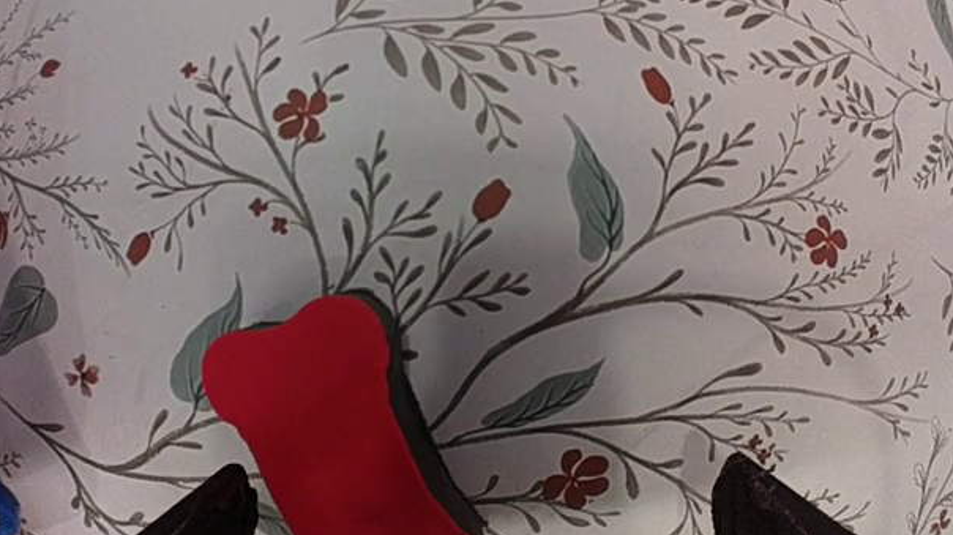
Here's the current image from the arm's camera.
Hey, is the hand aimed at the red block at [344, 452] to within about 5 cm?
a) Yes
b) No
a)
